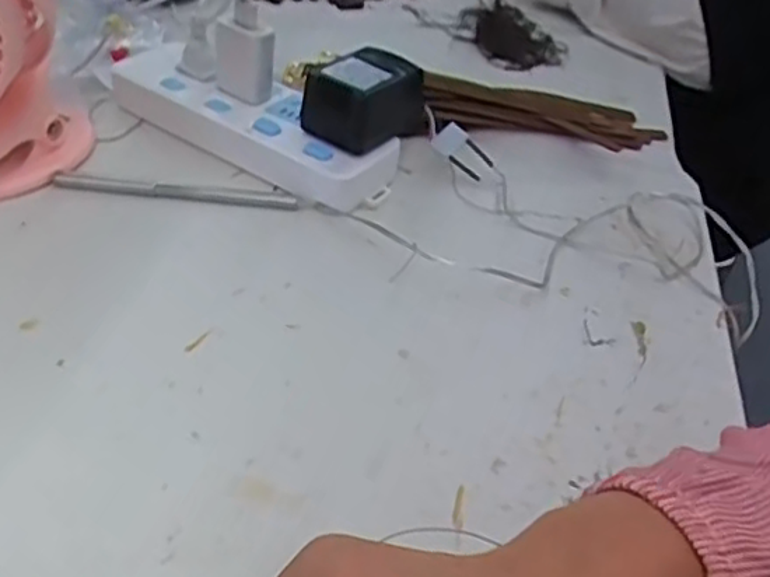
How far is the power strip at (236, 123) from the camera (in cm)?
53.7
